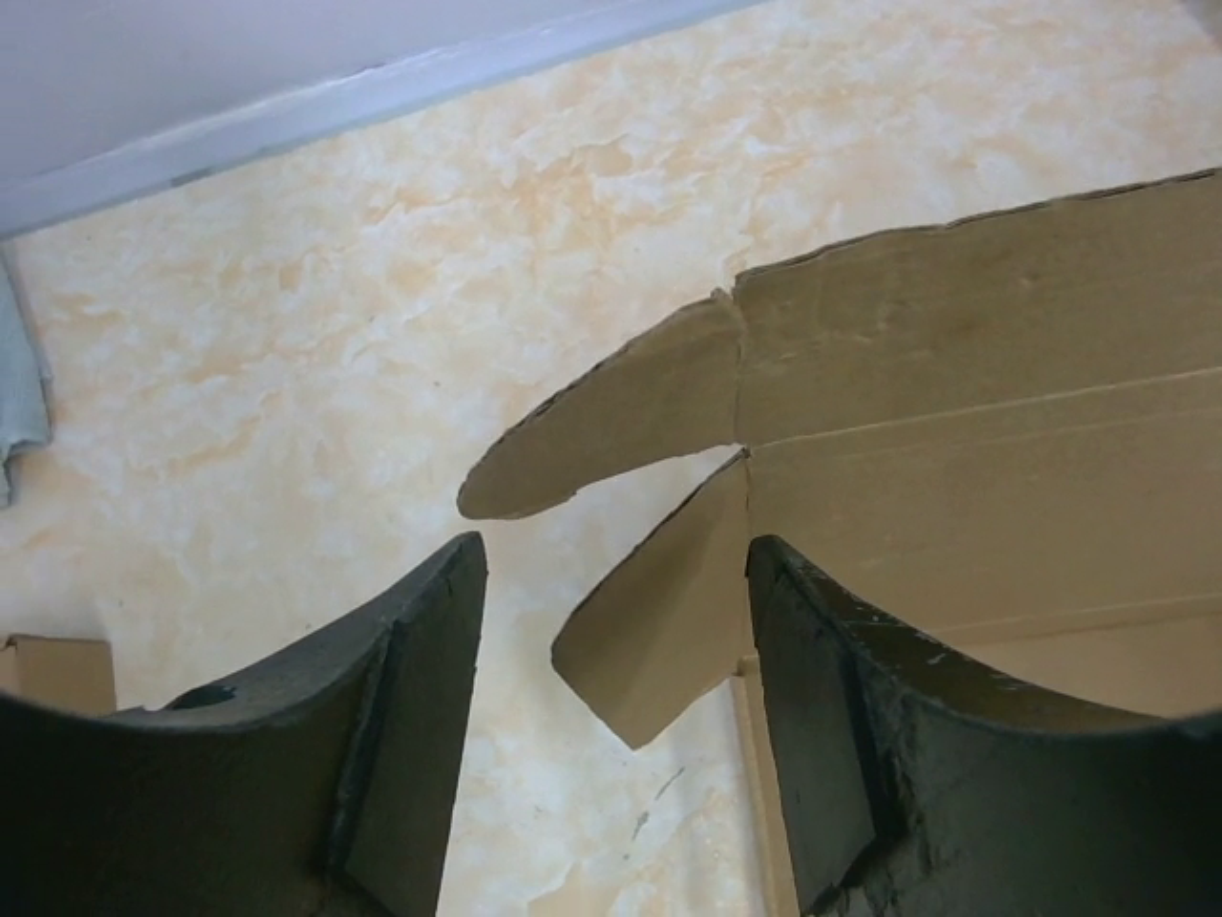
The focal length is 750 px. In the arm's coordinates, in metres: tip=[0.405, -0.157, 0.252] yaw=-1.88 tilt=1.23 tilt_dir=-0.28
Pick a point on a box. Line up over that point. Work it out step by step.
Box: at (969, 409)
Going straight down, the gripper lands at: (673, 663)
Gap right in the image ≈ 0.074 m
Gap up in the image ≈ 0.033 m
Image right, in the arm's axes = (cos(yaw), sin(yaw)) = (cos(-1.88), sin(-1.88)) = (-0.304, -0.953)
Image up, in the arm's axes = (-sin(yaw), cos(yaw)) = (0.953, -0.304)
Move = gap right · image right + gap up · image up = 0.074 · (-0.304, -0.953) + 0.033 · (0.953, -0.304) = (0.009, -0.081) m
New position = tip + move = (0.405, -0.157) + (0.009, -0.081) = (0.414, -0.238) m
Distance to move = √(0.009² + (-0.081)²) = 0.081 m
Lined up to begin with (within 0.02 m)? 0.081 ≥ 0.02, so no
